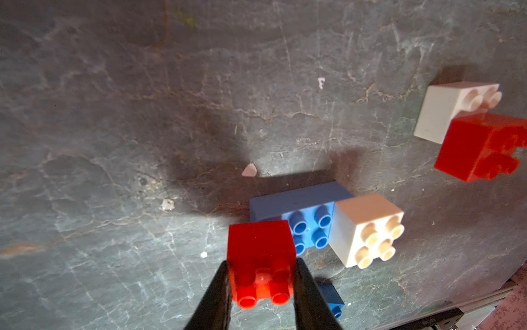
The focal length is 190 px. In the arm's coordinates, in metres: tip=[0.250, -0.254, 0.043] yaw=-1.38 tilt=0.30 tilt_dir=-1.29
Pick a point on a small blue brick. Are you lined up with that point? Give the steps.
Small blue brick: at (304, 206)
Going straight down, the gripper lands at: (262, 269)
Error right in the image ~ 0.031 m
Error up in the image ~ 0.018 m
Image right, in the arm's axes = (cos(yaw), sin(yaw)) = (cos(-1.38), sin(-1.38)) = (0.190, -0.982)
Image up, in the arm's axes = (-sin(yaw), cos(yaw)) = (0.982, 0.190)
Move = error right * image right + error up * image up = 0.031 * (0.190, -0.982) + 0.018 * (0.982, 0.190) = (0.024, -0.027) m
Target = tip + move = (0.250, -0.254) + (0.024, -0.027) = (0.274, -0.281) m
Distance to move = sqrt(0.024**2 + (-0.027)**2) = 0.036 m
Lined up (within 0.02 m)? 0.036 >= 0.02, so no
